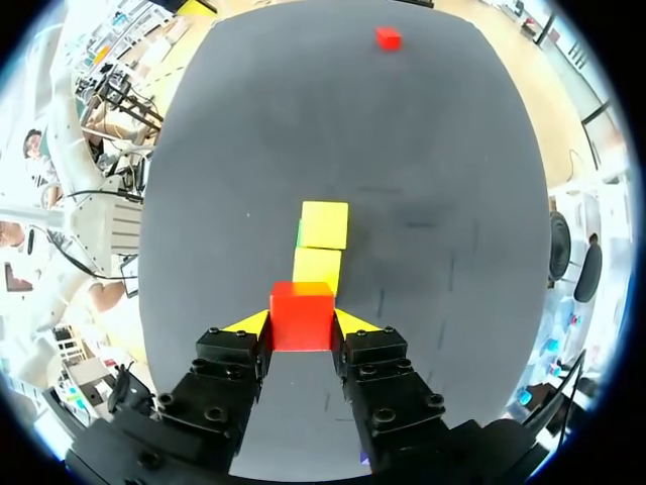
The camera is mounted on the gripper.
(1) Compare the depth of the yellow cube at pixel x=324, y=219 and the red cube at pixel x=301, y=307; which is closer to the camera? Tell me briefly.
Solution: The closer one is the red cube.
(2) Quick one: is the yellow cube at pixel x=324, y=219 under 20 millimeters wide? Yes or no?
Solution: No
